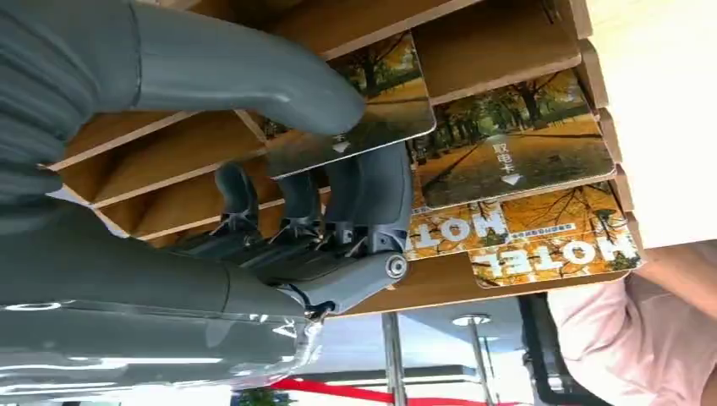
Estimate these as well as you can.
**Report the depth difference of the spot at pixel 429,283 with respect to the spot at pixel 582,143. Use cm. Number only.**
7.3

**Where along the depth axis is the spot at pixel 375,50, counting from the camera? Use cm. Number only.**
14.8

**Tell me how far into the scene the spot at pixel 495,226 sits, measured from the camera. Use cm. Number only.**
17.0

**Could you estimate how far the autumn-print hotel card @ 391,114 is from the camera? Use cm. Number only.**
13.7

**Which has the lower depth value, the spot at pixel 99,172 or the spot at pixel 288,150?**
spot at pixel 288,150

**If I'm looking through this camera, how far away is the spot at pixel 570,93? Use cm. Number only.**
15.5

